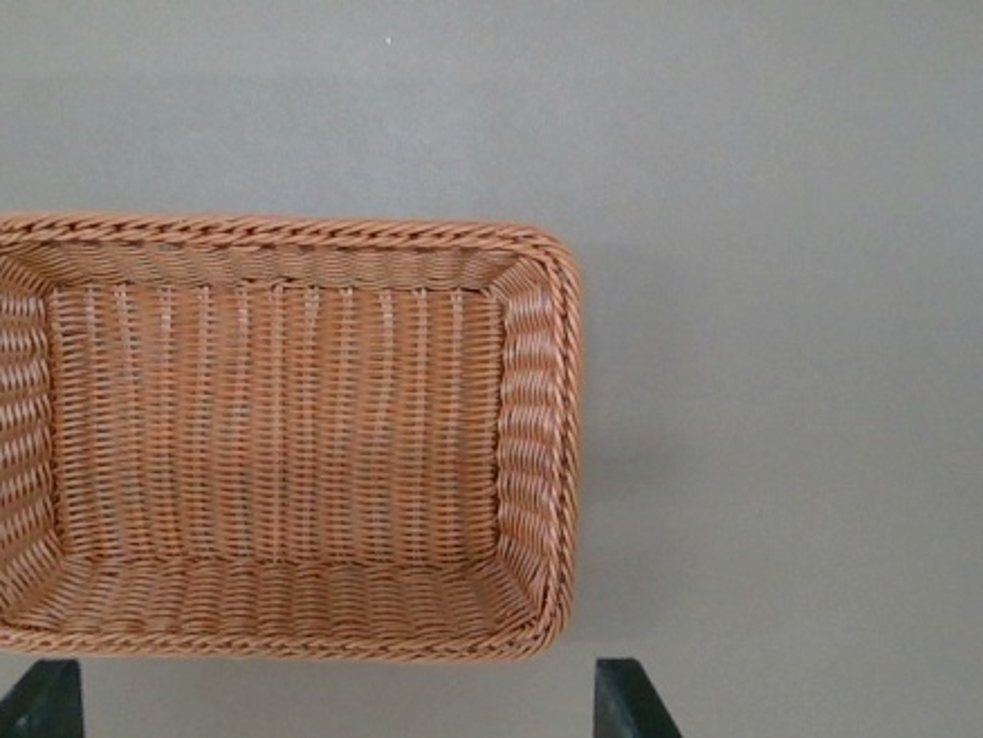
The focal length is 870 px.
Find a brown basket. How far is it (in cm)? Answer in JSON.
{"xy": [245, 436], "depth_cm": 52.7}
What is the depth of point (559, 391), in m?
0.465
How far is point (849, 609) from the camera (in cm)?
54.7
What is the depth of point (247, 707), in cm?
54.7
